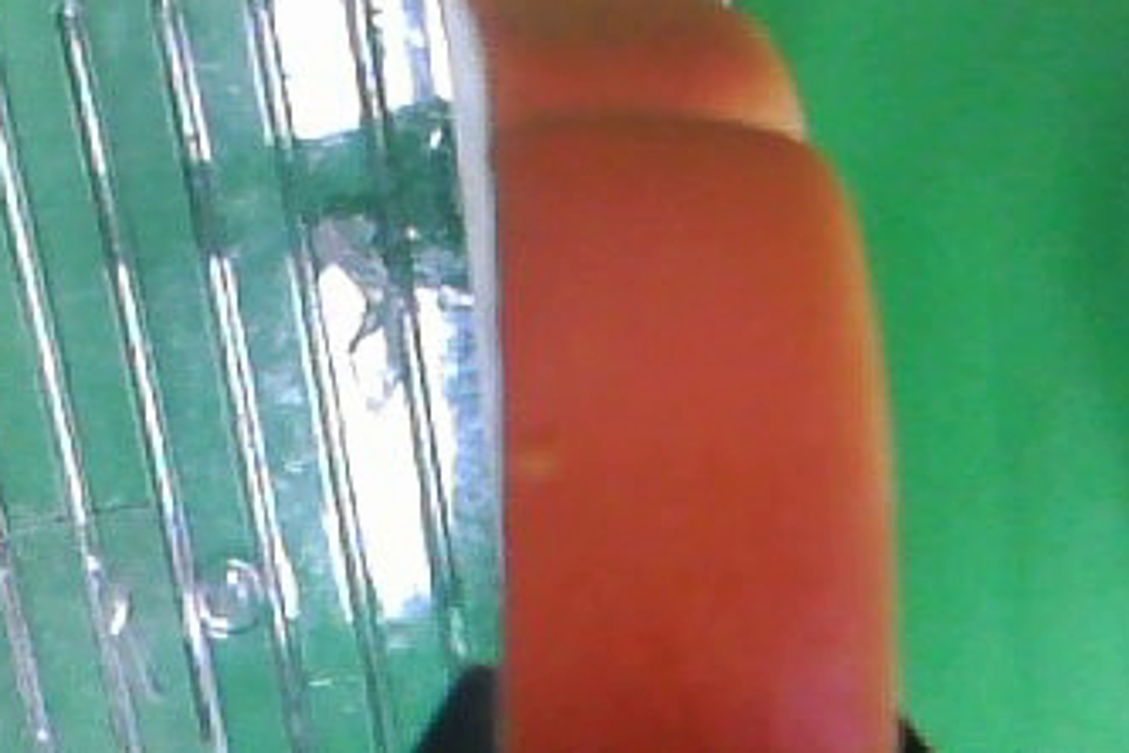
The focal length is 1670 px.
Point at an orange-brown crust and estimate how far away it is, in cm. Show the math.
Pixel: (696, 629)
Opposite edges: (505, 577), (894, 557)
Span in the image = sqrt((894 - 505)^2 + (577 - 557)^2) = 390 px
Actual span: about 1.8 cm
Depth = focal length * actual span / span in the image = 1670 * 1.8 / 390 = 7.7 cm
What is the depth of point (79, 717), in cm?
22.0
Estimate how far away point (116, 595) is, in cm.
21.7
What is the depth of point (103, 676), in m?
0.219
